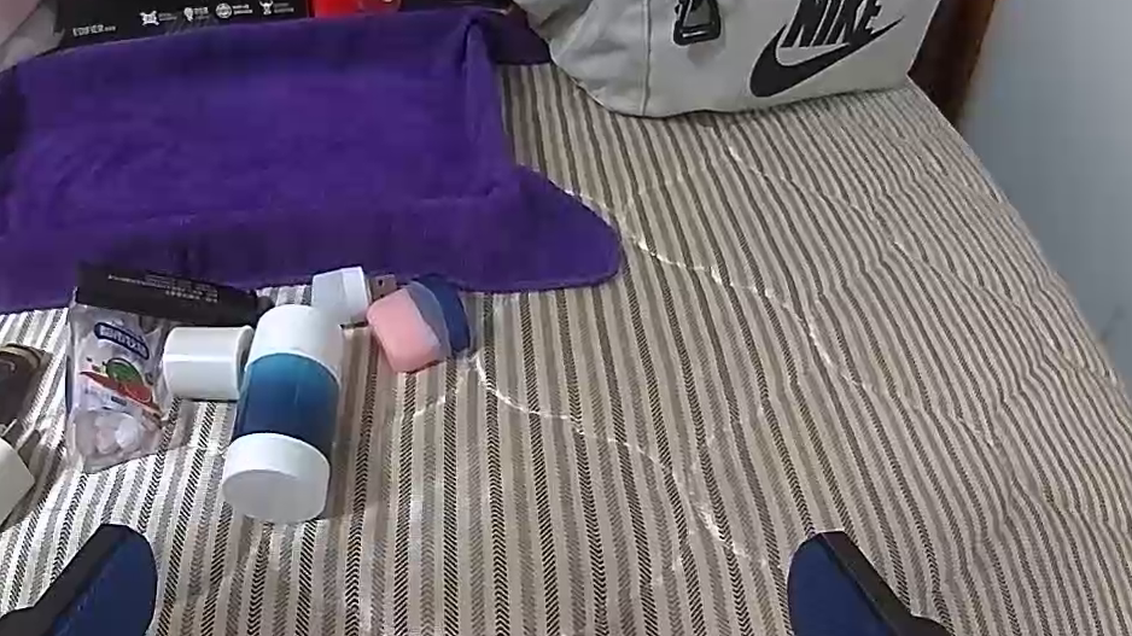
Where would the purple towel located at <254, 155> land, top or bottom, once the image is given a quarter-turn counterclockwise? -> bottom
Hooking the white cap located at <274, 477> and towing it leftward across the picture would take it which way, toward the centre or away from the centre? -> away from the centre
